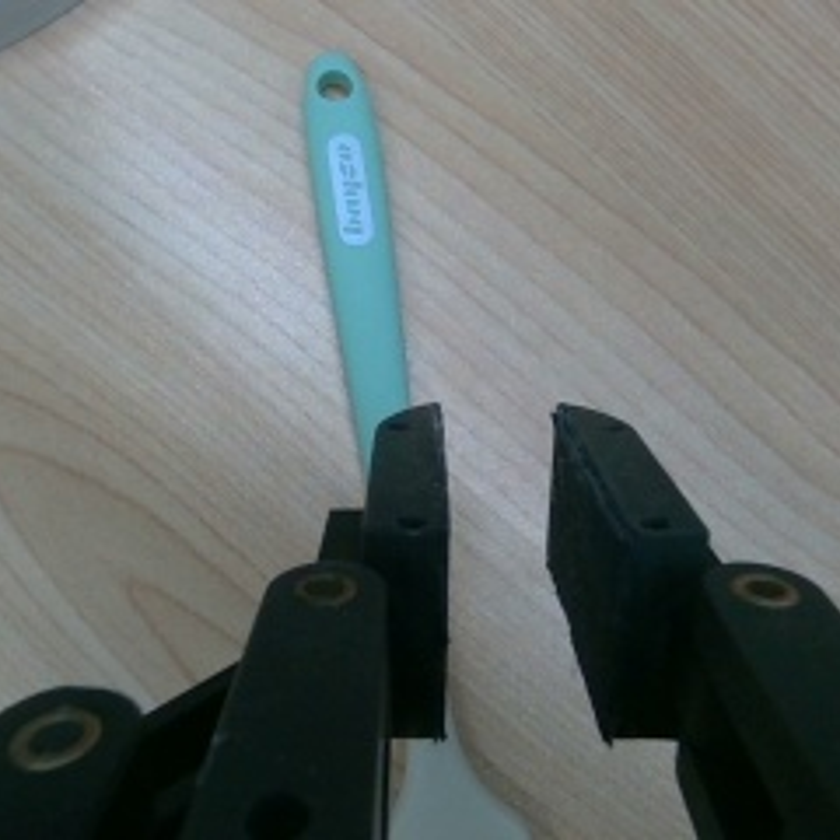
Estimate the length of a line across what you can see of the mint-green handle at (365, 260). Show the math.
Real size ≈ 1.4 cm
Edge pixels: (328, 266), (394, 256)
Size in the image = √((394 − 328)² + (266 − 256)²) = 67 px
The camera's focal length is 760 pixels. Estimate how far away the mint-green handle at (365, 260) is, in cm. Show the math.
Depth = focal length × real size / size in the image = 760 × 1.4 / 67 = 15.9 cm
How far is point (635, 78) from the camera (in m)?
0.174
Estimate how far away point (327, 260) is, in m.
0.157
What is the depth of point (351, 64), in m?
0.162
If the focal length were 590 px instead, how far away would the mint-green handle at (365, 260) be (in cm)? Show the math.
Depth = focal length × real size / size in the image = 590 × 1.4 / 67 = 12.3 cm
